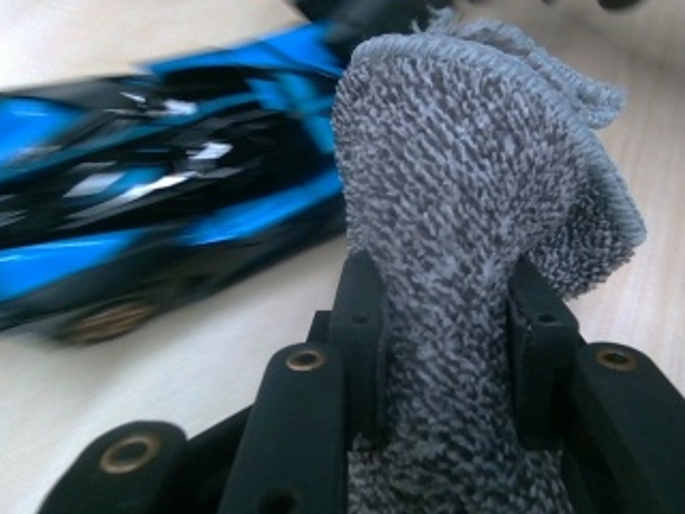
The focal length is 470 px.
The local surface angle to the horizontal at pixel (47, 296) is 19 deg.
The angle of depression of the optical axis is 66 deg.
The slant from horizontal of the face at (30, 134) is 3 deg.
